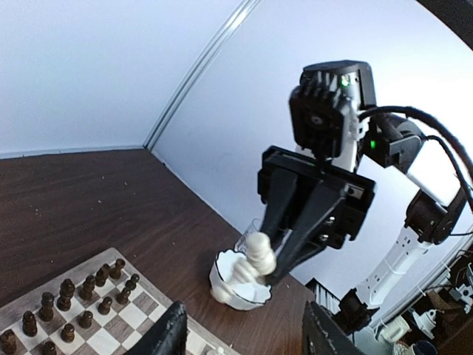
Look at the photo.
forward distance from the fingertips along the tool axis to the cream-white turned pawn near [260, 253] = 4 cm
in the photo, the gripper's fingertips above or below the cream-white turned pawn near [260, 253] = below
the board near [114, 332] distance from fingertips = 24 cm
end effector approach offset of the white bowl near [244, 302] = 23 cm
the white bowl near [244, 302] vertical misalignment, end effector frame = 28 cm down
